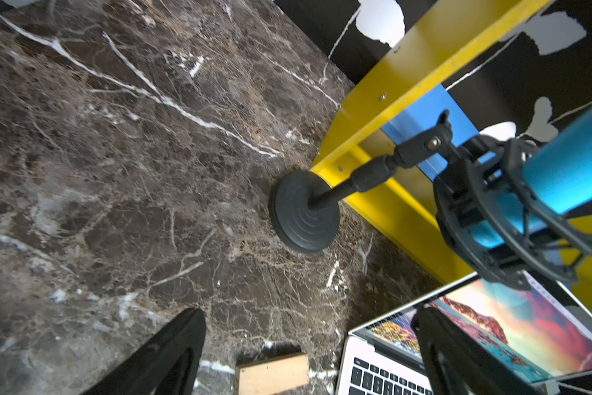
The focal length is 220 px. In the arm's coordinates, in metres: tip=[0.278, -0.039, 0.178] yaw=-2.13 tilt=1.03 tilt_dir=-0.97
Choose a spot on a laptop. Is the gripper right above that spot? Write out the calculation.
Laptop: at (375, 362)
Going straight down, the gripper lands at: (218, 309)
Gap right in the picture ≈ 0.210 m
Gap up in the picture ≈ -0.062 m
Picture right, in the arm's axes = (cos(yaw), sin(yaw)) = (cos(-2.13), sin(-2.13)) = (-0.531, -0.848)
Picture up, in the arm's axes = (-sin(yaw), cos(yaw)) = (0.848, -0.531)
Move = gap right × picture right + gap up × picture up = 0.210 × (-0.531, -0.848) + (-0.062) × (0.848, -0.531) = (-0.164, -0.145) m
Goal = tip + move = (0.278, -0.039) + (-0.164, -0.145) = (0.114, -0.184) m
Distance to move = √((-0.164)² + (-0.145)²) = 0.219 m
Lined up (within 0.02 m)? 0.219 ≥ 0.02, so no
